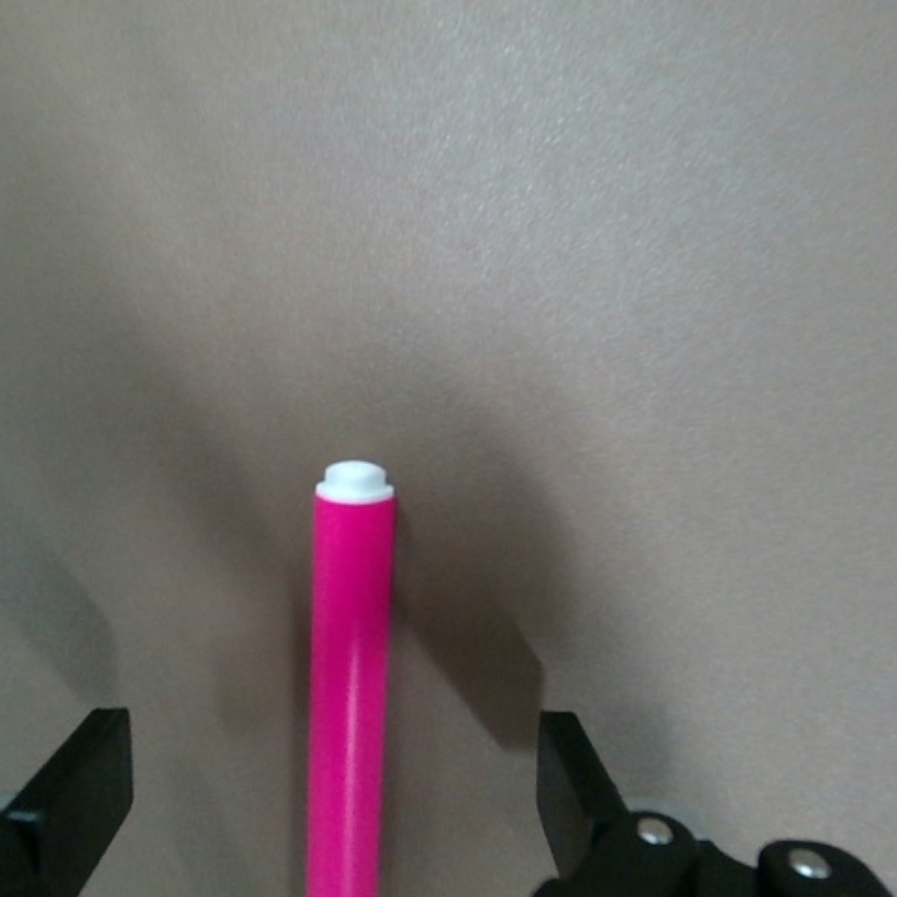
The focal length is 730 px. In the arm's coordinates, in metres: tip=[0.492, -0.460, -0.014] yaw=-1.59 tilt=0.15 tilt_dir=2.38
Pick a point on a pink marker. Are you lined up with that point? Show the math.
Pink marker: at (357, 505)
Going straight down, the gripper lands at: (336, 730)
Offset right in the picture ≈ 0.009 m
Offset up in the picture ≈ 0.058 m
Picture right, in the arm's axes = (cos(yaw), sin(yaw)) = (cos(-1.59), sin(-1.59)) = (-0.019, -1.000)
Picture up, in the arm's axes = (-sin(yaw), cos(yaw)) = (1.000, -0.019)
Move = offset right × picture right + offset up × picture up = 0.009 × (-0.019, -1.000) + 0.058 × (1.000, -0.019) = (0.058, -0.010) m
New position = tip + move = (0.492, -0.460) + (0.058, -0.010) = (0.550, -0.470) m
Distance to move = √(0.058² + (-0.010)²) = 0.059 m
Lined up (within 0.02 m)? 0.059 ≥ 0.02, so no
